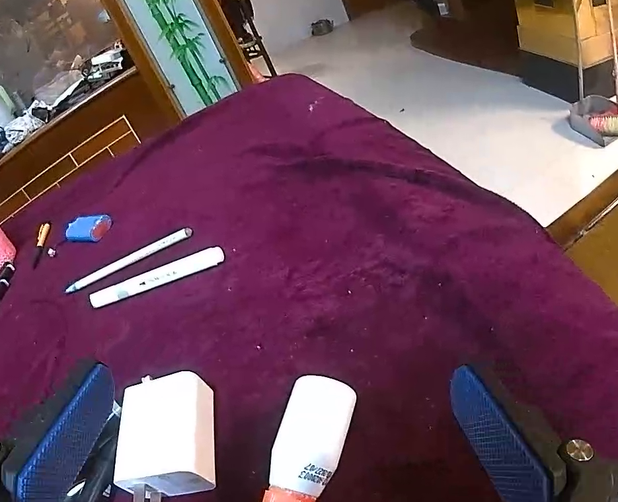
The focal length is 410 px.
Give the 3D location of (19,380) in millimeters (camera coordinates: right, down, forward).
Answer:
(-247, 114, 272)

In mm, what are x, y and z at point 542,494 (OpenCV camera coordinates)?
(46, 47, 58)

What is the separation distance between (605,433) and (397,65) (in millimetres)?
2938

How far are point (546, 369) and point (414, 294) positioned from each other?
83 millimetres

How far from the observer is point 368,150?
1.058 ft

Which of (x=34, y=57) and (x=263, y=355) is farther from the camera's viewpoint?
(x=34, y=57)

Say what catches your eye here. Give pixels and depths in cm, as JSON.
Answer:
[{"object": "white plug charger", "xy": [167, 438], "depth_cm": 16.0}, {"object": "white bottle", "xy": [309, 448], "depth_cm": 14.3}]

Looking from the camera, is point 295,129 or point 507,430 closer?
point 507,430

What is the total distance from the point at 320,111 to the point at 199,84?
98.4cm

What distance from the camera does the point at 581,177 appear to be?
1.23 m

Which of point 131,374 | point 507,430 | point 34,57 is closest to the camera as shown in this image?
point 507,430

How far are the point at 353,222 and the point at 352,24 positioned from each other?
179.87 inches

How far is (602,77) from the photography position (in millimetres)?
1388

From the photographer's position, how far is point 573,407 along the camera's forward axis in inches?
4.99

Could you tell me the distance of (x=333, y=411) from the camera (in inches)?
5.94

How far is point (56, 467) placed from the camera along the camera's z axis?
6.6cm

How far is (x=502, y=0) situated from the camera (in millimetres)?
2205

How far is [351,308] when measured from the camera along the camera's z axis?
219 millimetres
